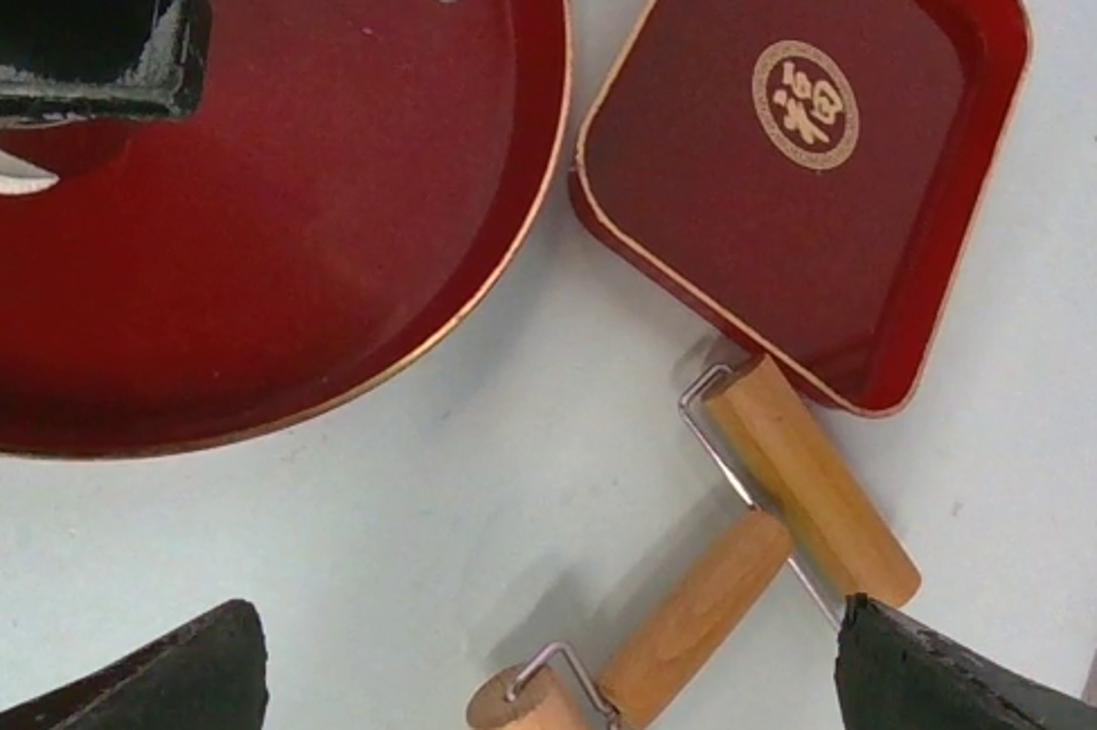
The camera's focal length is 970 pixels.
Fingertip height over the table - 15.7 cm
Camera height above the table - 29.3 cm
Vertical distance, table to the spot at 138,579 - 0.0 cm
